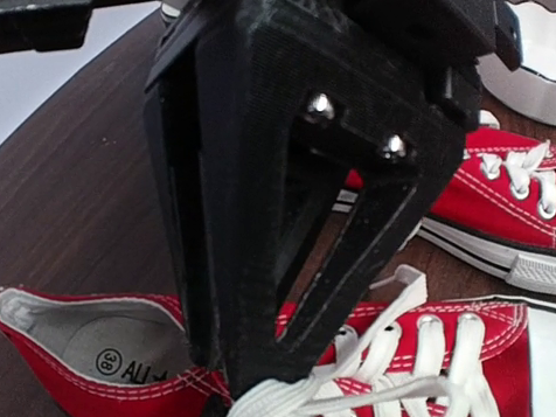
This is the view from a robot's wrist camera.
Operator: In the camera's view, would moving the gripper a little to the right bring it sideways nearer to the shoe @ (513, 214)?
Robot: yes
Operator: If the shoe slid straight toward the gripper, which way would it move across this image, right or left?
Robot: left
